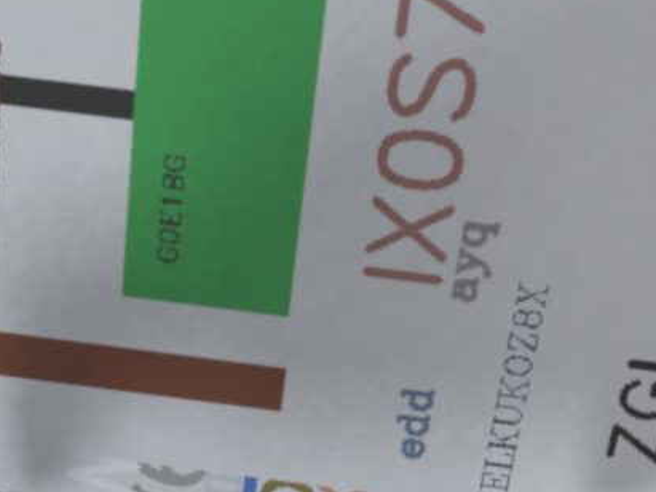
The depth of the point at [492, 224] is 16 centimetres.
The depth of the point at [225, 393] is 17 centimetres.
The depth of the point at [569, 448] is 17 centimetres.
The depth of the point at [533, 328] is 16 centimetres.
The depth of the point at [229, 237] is 16 centimetres.
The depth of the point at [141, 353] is 17 centimetres.
